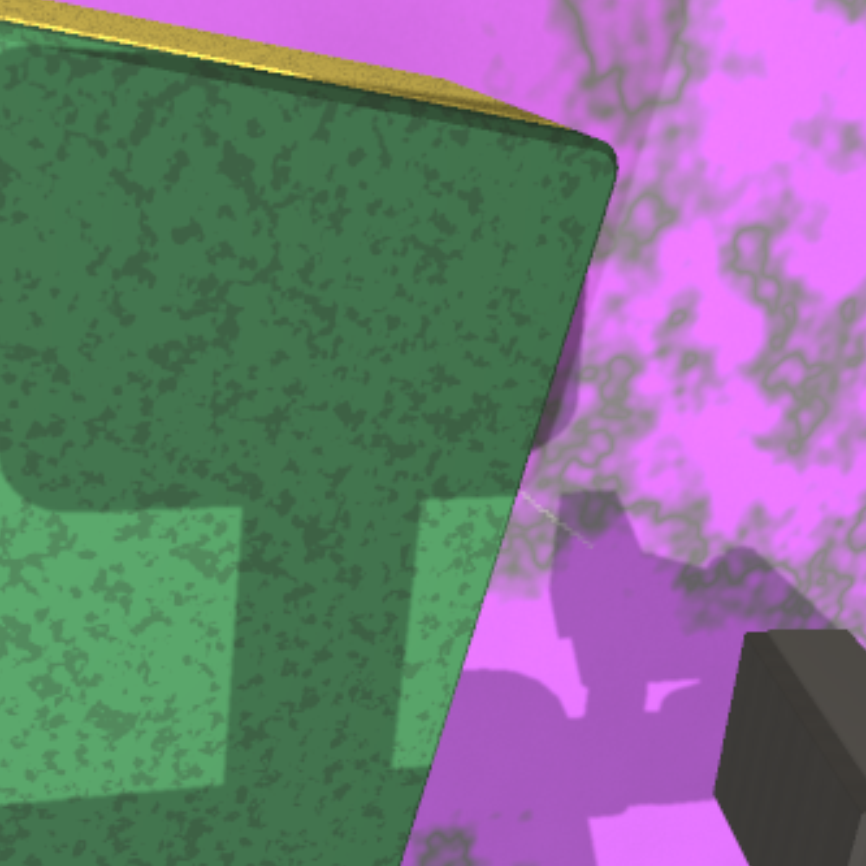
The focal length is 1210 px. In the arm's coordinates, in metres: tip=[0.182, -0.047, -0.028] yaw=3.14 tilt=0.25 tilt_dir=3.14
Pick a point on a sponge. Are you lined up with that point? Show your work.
Sponge: pixel (175, 448)
Spot straight below the gripper: (73, 540)
Offset right in the image ≈ 0.010 m
Offset up in the image ≈ 0.009 m
Image right, in the arm's axes = (cos(yaw), sin(yaw)) = (cos(3.14), sin(3.14)) = (-1.000, 0.002)
Image up, in the arm's axes = (-sin(yaw), cos(yaw)) = (-0.002, -1.000)
Move = offset right * image right + offset up * image up = 0.010 * (-1.000, 0.002) + 0.009 * (-0.002, -1.000) = (-0.010, -0.009) m
New position = tip + move = (0.182, -0.047) + (-0.010, -0.009) = (0.172, -0.056) m
Distance to move = sqrt((-0.010)^2 + (-0.009)^2) = 0.013 m
Lined up (within 0.02 m)? 0.013 < 0.02, so yes
